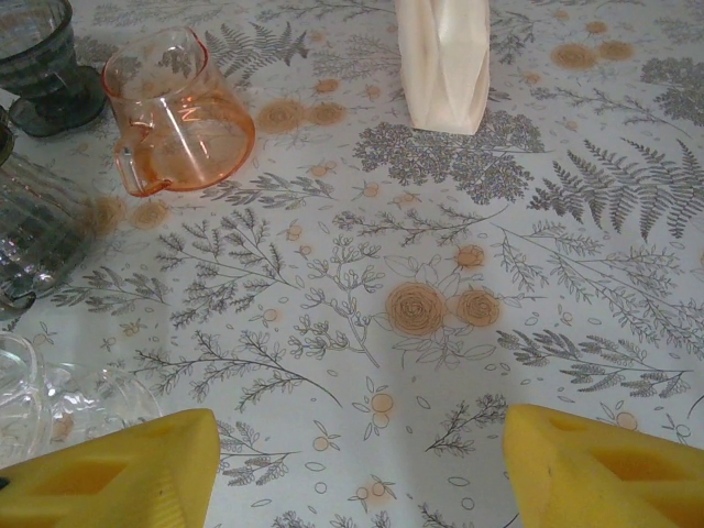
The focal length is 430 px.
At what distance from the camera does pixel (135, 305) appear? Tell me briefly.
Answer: Depth: 30.1 centimetres.
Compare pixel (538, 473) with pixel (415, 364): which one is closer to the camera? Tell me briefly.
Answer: Pixel (538, 473), by the look of it.
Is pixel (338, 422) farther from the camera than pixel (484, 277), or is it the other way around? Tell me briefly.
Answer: Looks like pixel (484, 277).
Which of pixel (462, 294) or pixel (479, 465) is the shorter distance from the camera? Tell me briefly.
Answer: Pixel (479, 465) is the nearer one.
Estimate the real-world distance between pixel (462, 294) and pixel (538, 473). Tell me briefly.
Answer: Roughly 21.5 centimetres.
